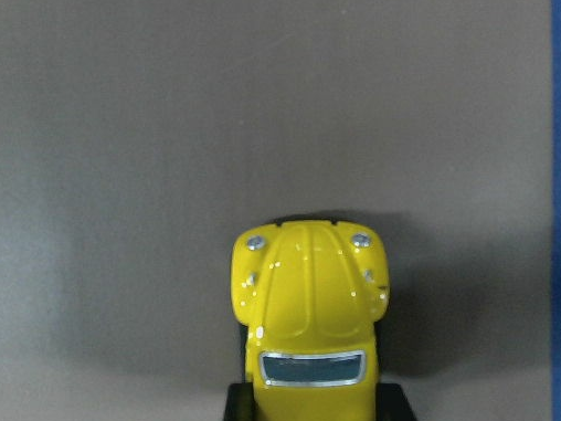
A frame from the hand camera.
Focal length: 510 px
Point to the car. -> (310, 303)
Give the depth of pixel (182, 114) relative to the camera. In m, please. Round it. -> Approximately 0.17 metres.
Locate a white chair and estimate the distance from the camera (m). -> Not in view.
